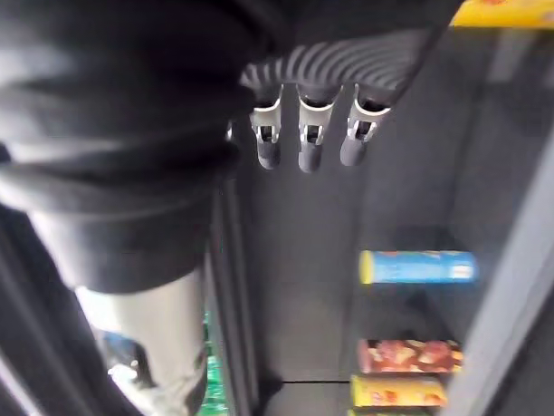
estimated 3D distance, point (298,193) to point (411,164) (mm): 221
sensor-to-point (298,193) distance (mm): 561
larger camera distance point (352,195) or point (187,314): point (352,195)
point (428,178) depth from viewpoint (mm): 531
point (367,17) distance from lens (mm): 62
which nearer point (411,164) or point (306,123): point (306,123)
